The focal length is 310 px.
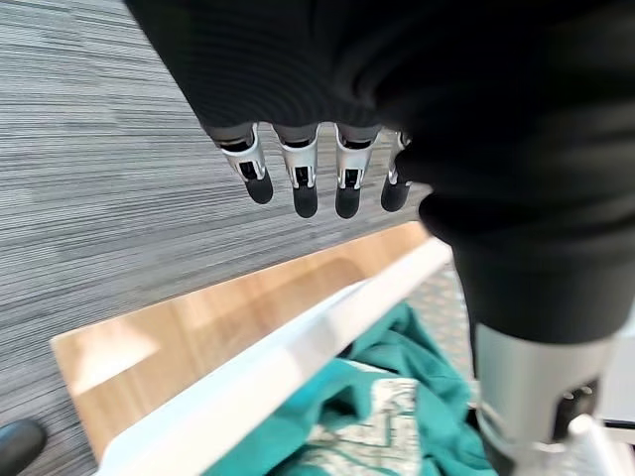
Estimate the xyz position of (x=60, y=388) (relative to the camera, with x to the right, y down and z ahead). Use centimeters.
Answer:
(-39.2, 19.6, 46.0)

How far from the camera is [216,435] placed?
0.10m

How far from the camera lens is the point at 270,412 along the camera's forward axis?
10.6 centimetres

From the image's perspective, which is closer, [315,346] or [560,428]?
[560,428]

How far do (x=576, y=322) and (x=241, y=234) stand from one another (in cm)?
65.7

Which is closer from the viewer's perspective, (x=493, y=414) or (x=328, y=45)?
(x=328, y=45)

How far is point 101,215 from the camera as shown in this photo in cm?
51.8

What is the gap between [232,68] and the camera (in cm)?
6.8

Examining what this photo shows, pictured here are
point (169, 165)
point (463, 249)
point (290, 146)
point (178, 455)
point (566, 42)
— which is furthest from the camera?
point (169, 165)

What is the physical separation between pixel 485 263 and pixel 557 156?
0.072ft

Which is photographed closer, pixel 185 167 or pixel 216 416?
pixel 216 416

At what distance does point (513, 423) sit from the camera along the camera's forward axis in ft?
0.25

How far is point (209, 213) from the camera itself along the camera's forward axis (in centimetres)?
63.3

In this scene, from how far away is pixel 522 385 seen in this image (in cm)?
6.9

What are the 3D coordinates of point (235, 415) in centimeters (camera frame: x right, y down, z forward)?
(-2.9, 5.1, 10.1)

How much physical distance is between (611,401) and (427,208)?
1.218 feet

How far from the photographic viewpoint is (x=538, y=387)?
2.65 inches

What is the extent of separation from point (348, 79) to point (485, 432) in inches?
3.72

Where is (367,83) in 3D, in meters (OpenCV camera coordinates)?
(0.009, -0.034, 0.062)

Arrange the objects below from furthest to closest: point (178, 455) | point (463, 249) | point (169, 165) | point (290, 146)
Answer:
point (169, 165) → point (290, 146) → point (178, 455) → point (463, 249)

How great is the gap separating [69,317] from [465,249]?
1.958ft

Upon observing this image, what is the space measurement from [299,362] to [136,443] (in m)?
0.06

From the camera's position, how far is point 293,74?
6.7cm
